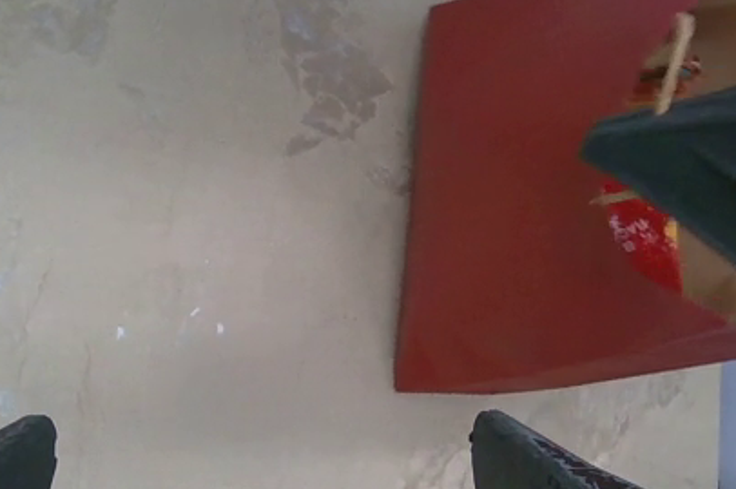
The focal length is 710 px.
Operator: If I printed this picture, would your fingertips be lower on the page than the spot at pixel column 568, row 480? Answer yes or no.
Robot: no
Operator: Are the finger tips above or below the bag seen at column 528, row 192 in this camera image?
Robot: below
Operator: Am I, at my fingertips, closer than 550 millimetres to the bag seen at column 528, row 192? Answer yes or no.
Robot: yes
